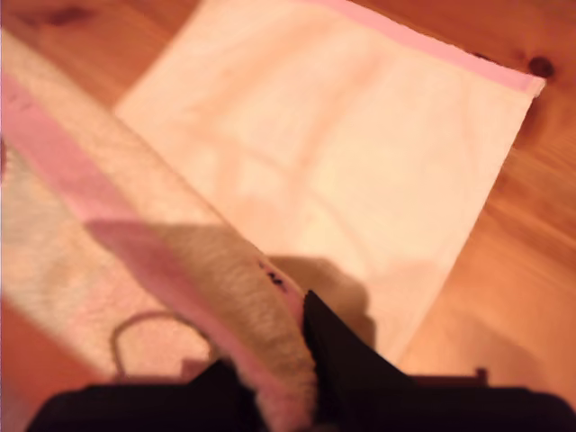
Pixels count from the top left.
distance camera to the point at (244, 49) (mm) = 282
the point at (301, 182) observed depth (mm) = 247
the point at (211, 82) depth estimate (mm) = 278
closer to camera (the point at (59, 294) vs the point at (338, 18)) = point at (59, 294)
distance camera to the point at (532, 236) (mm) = 220
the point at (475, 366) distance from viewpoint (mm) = 205
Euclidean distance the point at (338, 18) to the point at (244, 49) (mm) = 68
